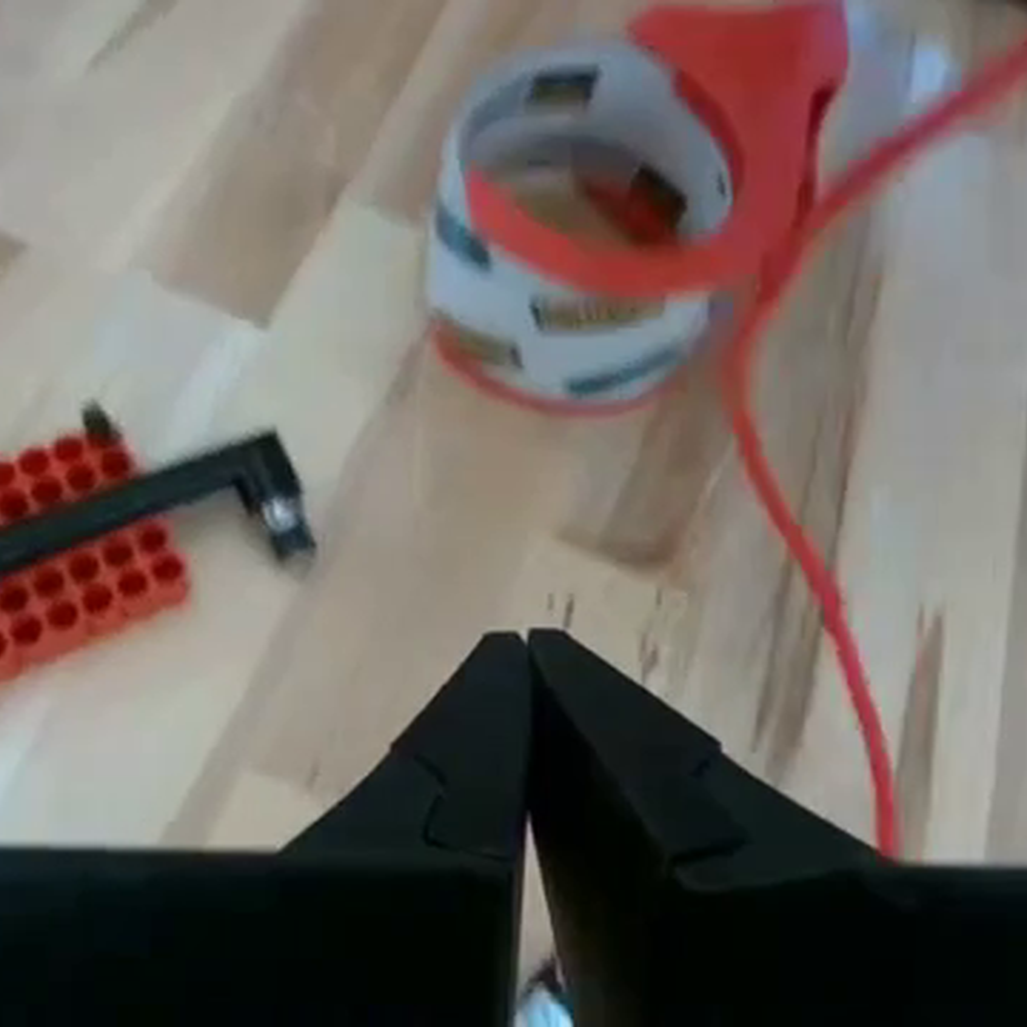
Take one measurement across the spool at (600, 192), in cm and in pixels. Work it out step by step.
Real size ~ 8.2 cm
Opposite edges: (444, 166), (790, 224)
Apparent size = sqrt((790 - 444)**2 + (224 - 166)**2) = 351 px
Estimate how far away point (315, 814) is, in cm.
20.4
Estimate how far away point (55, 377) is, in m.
0.237
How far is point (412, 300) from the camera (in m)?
0.263
